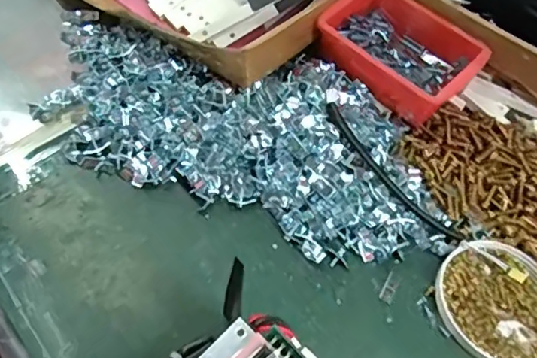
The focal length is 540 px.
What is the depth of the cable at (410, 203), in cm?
46.2
